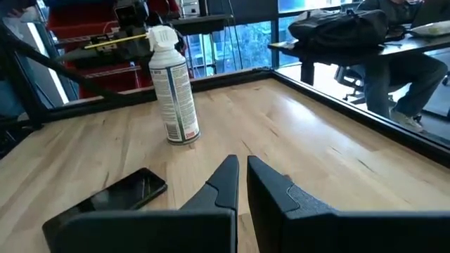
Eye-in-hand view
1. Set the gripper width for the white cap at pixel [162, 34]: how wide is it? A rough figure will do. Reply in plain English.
The breadth of the white cap at pixel [162, 34] is about 2in.
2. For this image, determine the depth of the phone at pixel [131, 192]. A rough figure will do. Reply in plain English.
In camera coordinates, the phone at pixel [131, 192] has a depth of 13in.
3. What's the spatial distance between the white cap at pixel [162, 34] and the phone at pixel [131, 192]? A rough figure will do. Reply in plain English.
The 3D distance between the white cap at pixel [162, 34] and the phone at pixel [131, 192] comes to 10in.
